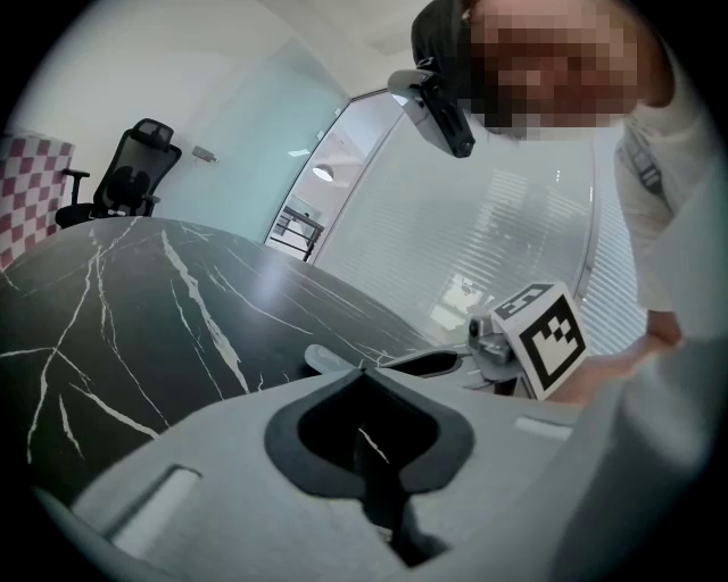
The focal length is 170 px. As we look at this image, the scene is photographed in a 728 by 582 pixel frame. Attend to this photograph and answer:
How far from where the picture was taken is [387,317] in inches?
20.20

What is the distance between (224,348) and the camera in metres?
0.12

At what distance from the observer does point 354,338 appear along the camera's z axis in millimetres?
279

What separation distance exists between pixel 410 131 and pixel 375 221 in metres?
0.64

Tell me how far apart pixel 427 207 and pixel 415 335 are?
1.776 ft

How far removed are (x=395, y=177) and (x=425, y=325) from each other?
29.04 inches

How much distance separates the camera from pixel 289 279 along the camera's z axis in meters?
0.38

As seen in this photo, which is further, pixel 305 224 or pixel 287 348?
pixel 305 224

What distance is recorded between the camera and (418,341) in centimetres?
44.0

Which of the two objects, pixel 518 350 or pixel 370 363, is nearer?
pixel 518 350

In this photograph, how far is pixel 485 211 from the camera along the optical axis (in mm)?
548

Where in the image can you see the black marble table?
(137,307)

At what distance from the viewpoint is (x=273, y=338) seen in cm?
17.4

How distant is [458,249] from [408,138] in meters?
0.76

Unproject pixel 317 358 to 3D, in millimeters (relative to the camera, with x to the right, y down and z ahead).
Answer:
(-48, 74, 170)

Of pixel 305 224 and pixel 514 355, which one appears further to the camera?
pixel 305 224

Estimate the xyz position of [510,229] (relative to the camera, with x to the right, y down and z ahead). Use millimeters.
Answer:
(526, -213, 493)

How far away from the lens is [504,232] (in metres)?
0.50
